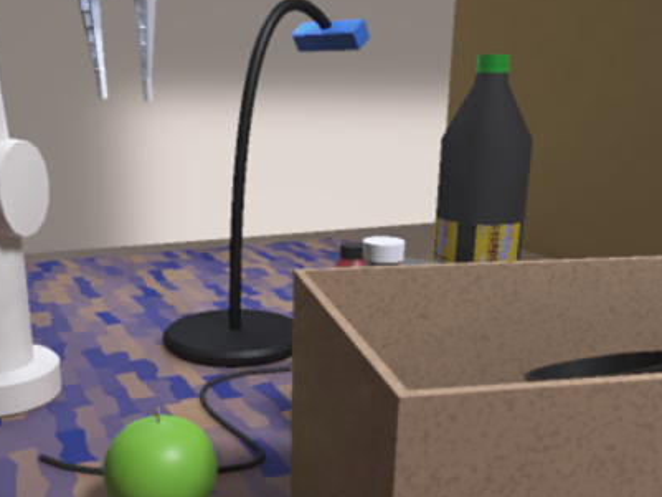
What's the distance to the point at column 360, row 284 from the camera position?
18.2 in
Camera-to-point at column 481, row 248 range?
28.2 in
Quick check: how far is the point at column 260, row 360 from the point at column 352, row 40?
14.7 in
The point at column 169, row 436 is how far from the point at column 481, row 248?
15.1 in
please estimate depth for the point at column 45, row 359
25.7 in
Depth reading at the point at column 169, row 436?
17.5 in
